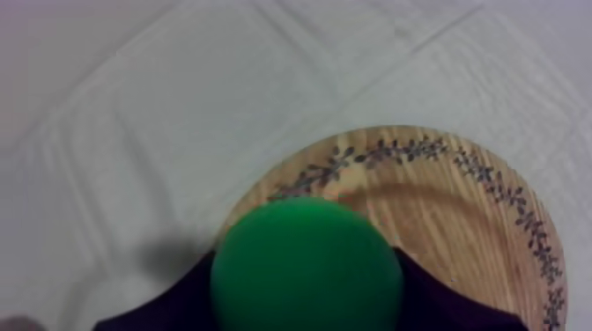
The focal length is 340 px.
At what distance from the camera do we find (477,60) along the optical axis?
31.0 centimetres

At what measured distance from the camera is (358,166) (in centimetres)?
29.5

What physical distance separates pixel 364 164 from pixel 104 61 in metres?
0.329

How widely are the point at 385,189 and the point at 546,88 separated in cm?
22.7

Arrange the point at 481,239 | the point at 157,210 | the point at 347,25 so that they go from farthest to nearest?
1. the point at 347,25
2. the point at 157,210
3. the point at 481,239

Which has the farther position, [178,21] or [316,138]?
[178,21]

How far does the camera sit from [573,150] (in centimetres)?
27.4

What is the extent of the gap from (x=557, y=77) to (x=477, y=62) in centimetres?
10.9

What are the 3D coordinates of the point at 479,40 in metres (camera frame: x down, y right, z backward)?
(-0.141, 0.202, -0.316)

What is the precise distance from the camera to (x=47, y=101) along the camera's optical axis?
352 mm

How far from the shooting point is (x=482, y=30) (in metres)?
0.318

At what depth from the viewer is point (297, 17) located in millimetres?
353

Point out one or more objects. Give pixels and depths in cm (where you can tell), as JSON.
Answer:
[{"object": "cloth", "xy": [132, 123], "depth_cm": 33.5}, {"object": "pear", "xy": [307, 269]}, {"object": "board", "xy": [457, 220], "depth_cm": 27.1}]

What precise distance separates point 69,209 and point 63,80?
174 mm

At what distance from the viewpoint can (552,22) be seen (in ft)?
1.028

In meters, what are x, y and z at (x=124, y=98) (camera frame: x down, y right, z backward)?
(-0.080, -0.193, -0.346)

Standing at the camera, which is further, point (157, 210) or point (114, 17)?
point (114, 17)

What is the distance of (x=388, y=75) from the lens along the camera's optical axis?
0.322m
